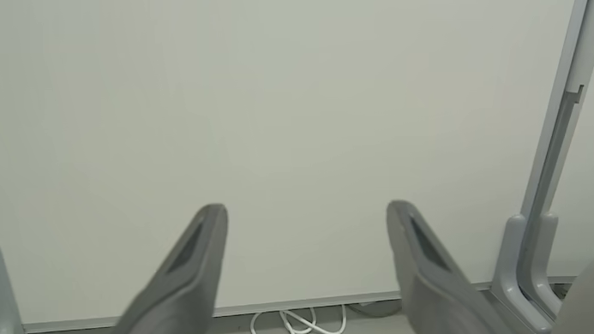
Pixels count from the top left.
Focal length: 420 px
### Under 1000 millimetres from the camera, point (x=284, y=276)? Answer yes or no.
Yes

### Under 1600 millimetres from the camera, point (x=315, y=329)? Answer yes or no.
Yes

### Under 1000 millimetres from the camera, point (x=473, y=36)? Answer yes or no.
Yes

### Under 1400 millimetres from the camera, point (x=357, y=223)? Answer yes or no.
Yes

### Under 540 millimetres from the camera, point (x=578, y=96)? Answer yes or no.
No

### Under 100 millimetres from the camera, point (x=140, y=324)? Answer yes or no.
Yes

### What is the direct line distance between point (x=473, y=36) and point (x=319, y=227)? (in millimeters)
Roughly 417 millimetres

